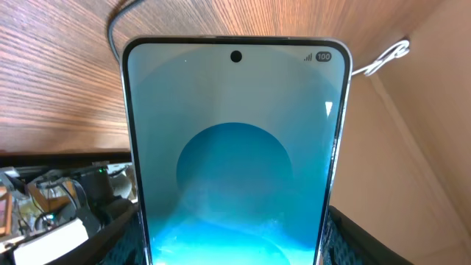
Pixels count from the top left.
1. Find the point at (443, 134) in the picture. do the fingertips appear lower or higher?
In the picture, the fingertips appear lower than the point at (443, 134).
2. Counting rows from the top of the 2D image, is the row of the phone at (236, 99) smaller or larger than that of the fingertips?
The row number is smaller for the phone at (236, 99).
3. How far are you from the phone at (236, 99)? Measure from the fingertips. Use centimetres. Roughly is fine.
The gap is 5 centimetres.
